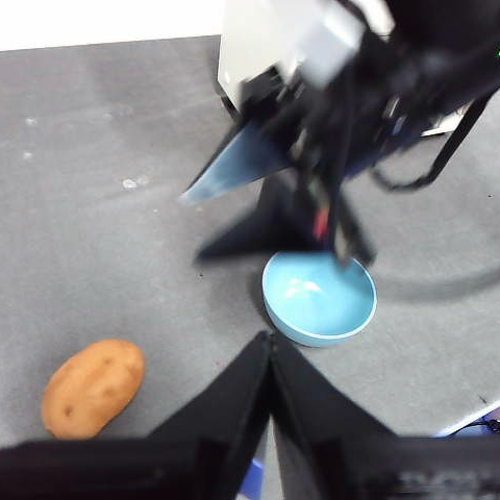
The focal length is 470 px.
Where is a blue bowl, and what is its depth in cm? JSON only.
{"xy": [318, 297], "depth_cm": 53.7}
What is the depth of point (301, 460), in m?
0.080
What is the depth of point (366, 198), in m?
0.671
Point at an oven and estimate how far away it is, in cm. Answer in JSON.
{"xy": [250, 47], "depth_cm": 62.3}
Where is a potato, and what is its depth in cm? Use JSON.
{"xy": [93, 388], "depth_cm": 38.4}
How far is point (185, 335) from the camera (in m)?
0.492
